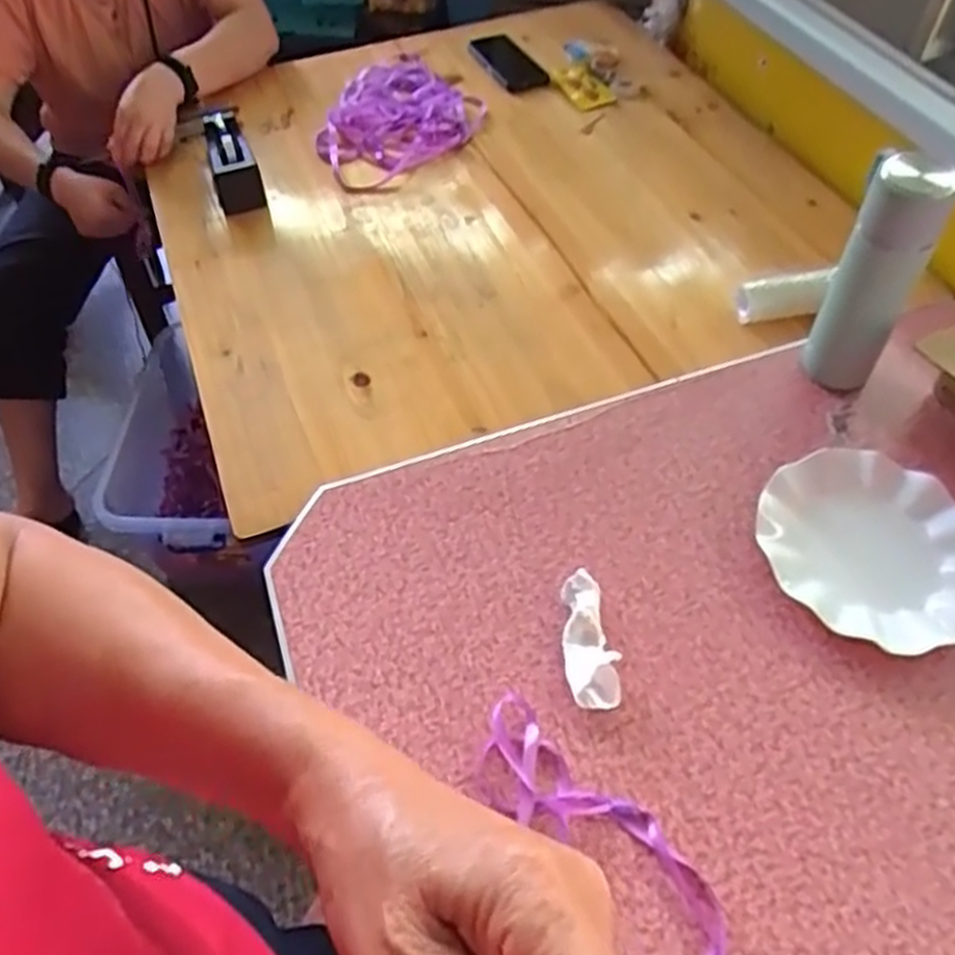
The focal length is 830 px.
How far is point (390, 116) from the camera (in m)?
1.217
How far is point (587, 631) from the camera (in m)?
0.664
